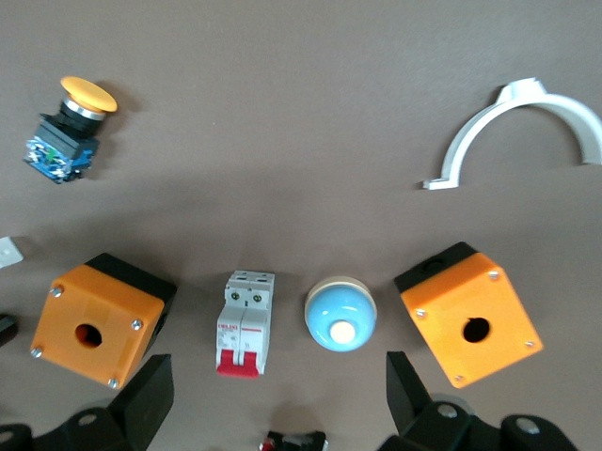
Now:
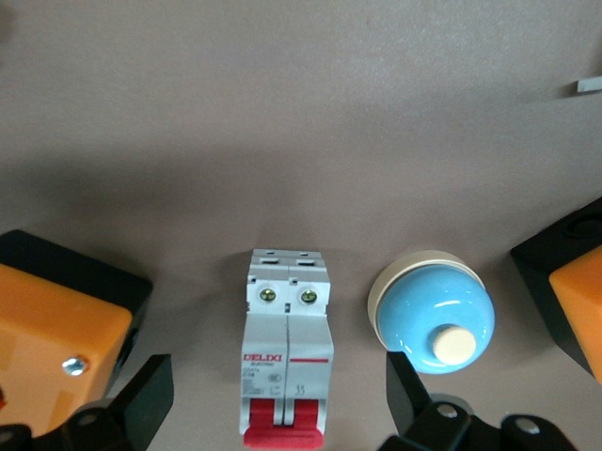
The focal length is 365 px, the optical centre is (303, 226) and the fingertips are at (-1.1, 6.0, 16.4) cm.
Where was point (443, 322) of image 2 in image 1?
[338, 318]
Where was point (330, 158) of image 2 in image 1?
[287, 213]
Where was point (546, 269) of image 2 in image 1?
[402, 290]
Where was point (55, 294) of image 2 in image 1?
[127, 289]
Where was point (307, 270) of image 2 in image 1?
[259, 283]
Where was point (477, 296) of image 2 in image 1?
[361, 304]
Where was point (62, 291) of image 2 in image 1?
[130, 288]
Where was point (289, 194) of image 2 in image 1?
[257, 238]
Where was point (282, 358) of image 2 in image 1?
[238, 328]
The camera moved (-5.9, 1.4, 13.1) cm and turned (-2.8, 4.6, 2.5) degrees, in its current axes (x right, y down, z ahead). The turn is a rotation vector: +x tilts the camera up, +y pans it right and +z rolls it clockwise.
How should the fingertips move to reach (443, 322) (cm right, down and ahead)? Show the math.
Match in image 1: (338, 318)
Lens distortion: small
Corrected for the turn = (338, 318) rotated by (2.8, -4.6, -2.5) degrees = (312, 298)
Disparity in x = 312 − 443 = -131 px
Pixels from centre = 312 − 303 = 9 px
Depth = (focal length × move right − pixels from centre × move ahead) / disparity = (365 × (-5.9) − 9 × 13.1) / (-131) = (-2153.5 − 117.9) / (-131) = -2271.4 / (-131) = 17.3 cm
Right of the camera = (x − centre x) × depth / focal length = (443 − 303) × 17.3 / 365 = 6.6 cm
Down from the camera = (y − centre y) × depth / focal length = (322 − 226) × 17.3 / 365 = 4.6 cm
Offset = (right, down, depth) − fingertips = (6.6, 4.6, 17.3) − (-1.1, 6.0, 16.4) = (7.7, -1.4, 0.9) cm
Would closing now pinch that exact spot? no
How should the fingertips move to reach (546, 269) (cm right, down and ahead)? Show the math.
Match in image 1: (402, 290)
Lens distortion: small
Corrected for the turn = (402, 290) rotated by (2.8, -4.6, -2.5) degrees = (373, 267)
Disparity in x = 373 − 546 = -173 px
Pixels from centre = 373 − 303 = 70 px
Depth = (focal length × move right − pixels from centre × move ahead) / disparity = (365 × (-5.9) − 70 × 13.1) / (-173) = (-2153.5 − 917) / (-173) = -3070.5 / (-173) = 17.7 cm
Right of the camera = (x − centre x) × depth / focal length = (546 − 303) × 17.7 / 365 = 11.8 cm
Down from the camera = (y − centre y) × depth / focal length = (269 − 226) × 17.7 / 365 = 2.1 cm
Offset = (right, down, depth) − fingertips = (11.8, 2.1, 17.7) − (-1.1, 6.0, 16.4) = (12.9, -3.9, 1.3) cm
Would closing now pinch that exact spot? no
